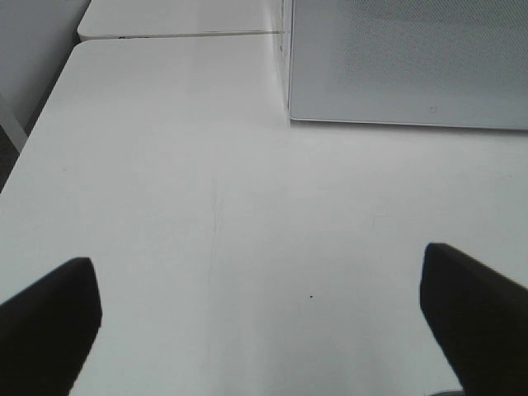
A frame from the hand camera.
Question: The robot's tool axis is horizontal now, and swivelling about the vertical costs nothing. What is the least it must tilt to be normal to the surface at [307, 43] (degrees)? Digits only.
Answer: 1

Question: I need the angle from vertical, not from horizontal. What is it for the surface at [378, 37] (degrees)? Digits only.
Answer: 5

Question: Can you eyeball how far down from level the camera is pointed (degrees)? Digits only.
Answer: 50

